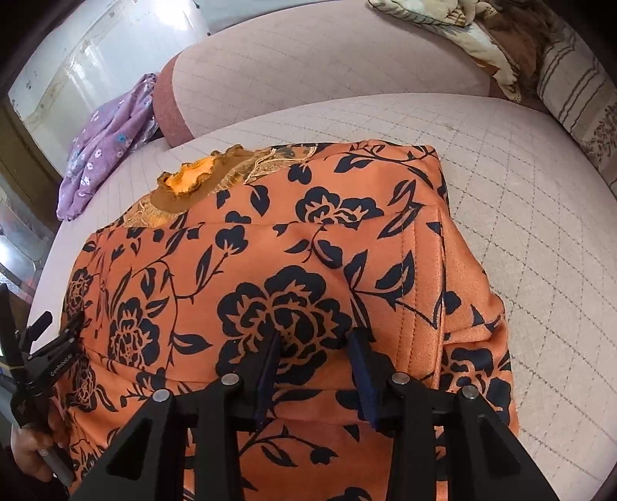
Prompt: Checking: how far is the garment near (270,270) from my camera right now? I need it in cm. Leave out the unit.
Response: 14.0

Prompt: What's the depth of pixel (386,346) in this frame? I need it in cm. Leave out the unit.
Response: 10.5

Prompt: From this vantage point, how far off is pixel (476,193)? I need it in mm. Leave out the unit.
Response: 156

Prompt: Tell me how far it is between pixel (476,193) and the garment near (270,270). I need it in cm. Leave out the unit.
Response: 17.4

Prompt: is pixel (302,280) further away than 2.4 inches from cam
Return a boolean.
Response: True

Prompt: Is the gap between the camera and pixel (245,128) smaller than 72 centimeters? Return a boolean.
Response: True

